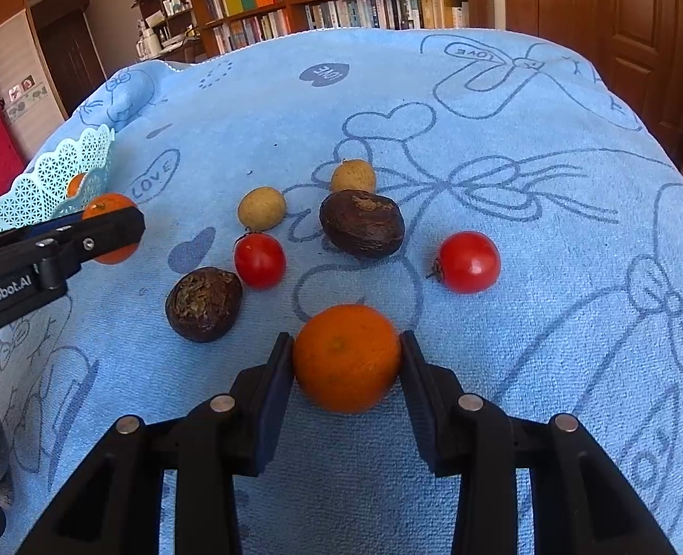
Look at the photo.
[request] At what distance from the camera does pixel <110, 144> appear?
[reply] 21.9 centimeters
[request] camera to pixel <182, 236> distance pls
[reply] 20.0 centimeters
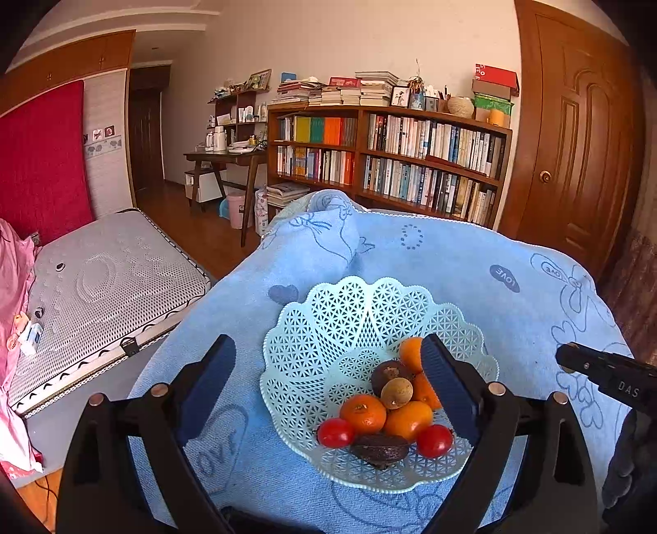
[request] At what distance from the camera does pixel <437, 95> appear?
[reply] 97.7 centimeters
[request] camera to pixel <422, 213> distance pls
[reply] 126.2 centimeters
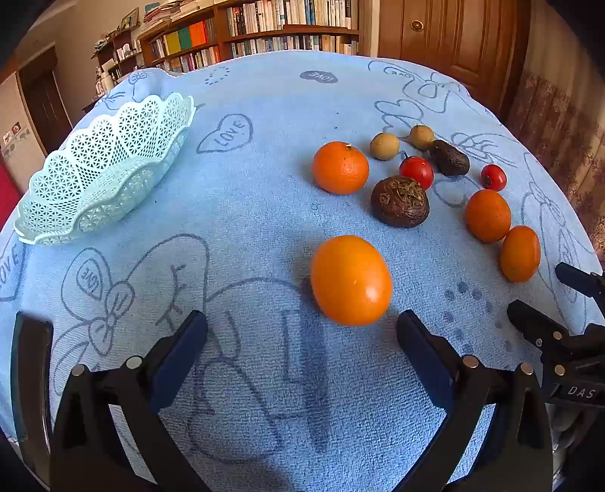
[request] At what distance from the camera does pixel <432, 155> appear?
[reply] 17.1 centimeters
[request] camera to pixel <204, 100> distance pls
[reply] 28.2 centimeters
